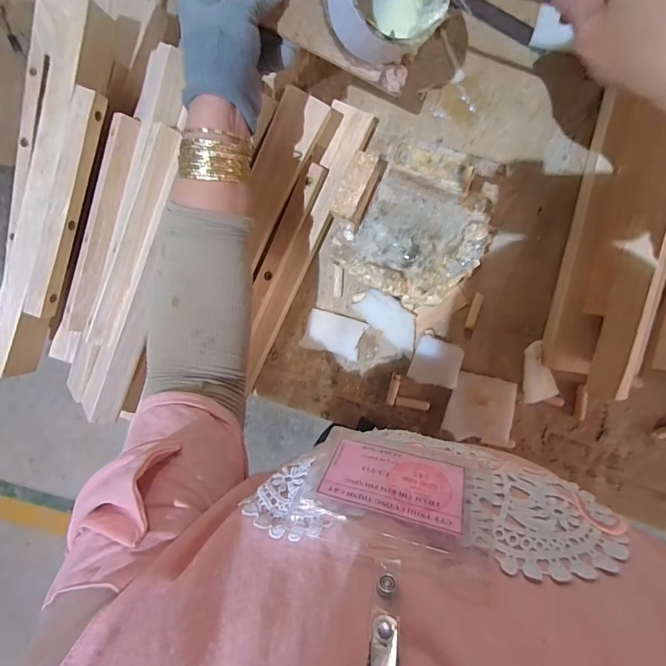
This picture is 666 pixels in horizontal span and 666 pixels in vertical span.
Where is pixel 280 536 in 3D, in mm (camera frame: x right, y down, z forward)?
(-28, 108, 215)

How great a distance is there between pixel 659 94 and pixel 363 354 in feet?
1.122

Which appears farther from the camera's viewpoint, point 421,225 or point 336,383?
point 336,383

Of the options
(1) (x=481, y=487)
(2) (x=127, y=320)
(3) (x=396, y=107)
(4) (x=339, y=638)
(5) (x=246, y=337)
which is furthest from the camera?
(3) (x=396, y=107)

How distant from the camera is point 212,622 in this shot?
0.593 feet

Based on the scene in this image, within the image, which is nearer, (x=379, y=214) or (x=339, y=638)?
(x=339, y=638)

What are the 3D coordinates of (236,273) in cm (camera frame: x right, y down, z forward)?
(-7.6, -4.7, 32.0)

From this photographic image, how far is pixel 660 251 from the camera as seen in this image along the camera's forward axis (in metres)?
0.353

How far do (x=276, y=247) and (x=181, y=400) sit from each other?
215mm

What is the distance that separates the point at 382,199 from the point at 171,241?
18.1 centimetres

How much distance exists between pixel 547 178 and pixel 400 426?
32.4 cm

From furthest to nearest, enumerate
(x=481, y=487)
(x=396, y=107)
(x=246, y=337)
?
(x=396, y=107)
(x=246, y=337)
(x=481, y=487)

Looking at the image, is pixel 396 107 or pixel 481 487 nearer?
pixel 481 487

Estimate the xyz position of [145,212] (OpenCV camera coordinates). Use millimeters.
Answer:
(-187, -121, 402)

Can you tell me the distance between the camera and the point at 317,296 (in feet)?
1.614

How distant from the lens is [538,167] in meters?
0.436

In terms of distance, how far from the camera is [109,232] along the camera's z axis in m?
0.419

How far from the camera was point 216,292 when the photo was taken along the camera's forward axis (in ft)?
1.023

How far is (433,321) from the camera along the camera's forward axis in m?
0.472

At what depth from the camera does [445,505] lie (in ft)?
0.710

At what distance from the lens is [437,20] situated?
0.311 metres

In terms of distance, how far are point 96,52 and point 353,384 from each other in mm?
433

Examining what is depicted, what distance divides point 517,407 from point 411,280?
23.8 cm
